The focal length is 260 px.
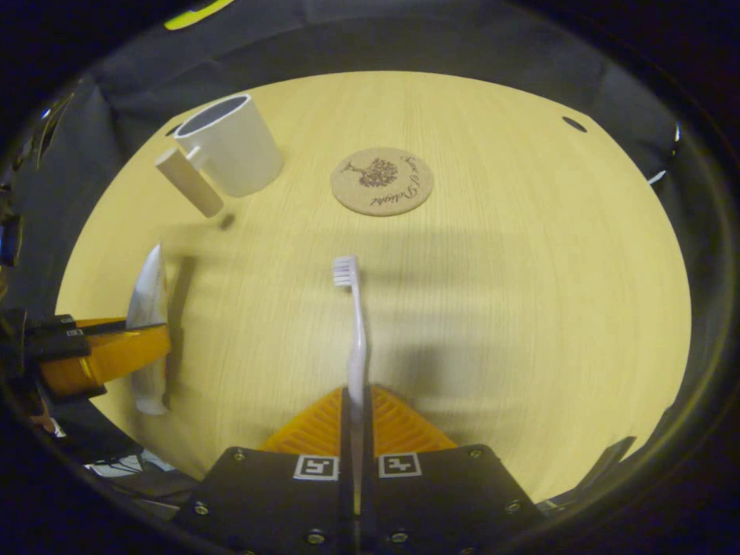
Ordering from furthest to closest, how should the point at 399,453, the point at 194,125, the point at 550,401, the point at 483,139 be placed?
1. the point at 483,139
2. the point at 194,125
3. the point at 550,401
4. the point at 399,453

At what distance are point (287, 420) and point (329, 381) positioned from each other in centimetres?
4.5

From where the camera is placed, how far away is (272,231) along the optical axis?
198 millimetres

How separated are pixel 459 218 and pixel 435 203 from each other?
2.4 centimetres

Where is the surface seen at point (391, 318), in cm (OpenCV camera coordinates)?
(1.4, 3.0, 16.1)

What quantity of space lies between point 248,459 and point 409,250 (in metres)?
0.169

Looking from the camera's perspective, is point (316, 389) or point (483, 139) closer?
point (316, 389)

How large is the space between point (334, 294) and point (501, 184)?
189mm

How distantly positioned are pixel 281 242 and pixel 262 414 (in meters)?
0.149

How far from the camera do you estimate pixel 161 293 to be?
0.143 meters

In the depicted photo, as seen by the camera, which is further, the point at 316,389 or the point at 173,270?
the point at 173,270

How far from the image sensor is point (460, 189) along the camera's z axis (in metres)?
0.200

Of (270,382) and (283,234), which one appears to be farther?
(283,234)

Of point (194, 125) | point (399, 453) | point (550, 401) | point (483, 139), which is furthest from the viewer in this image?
point (483, 139)

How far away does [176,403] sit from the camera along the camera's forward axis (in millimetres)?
144

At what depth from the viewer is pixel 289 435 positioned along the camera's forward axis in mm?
84

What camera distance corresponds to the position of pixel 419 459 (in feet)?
0.208

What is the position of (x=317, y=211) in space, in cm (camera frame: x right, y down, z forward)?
(-4.3, -6.3, 20.2)

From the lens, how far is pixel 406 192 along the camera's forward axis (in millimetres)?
199

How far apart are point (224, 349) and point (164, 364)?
0.197 feet

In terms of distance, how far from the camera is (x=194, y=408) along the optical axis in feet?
0.467

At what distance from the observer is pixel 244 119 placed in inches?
5.84

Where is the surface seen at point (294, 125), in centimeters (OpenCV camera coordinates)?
(-9.9, -24.0, 27.8)
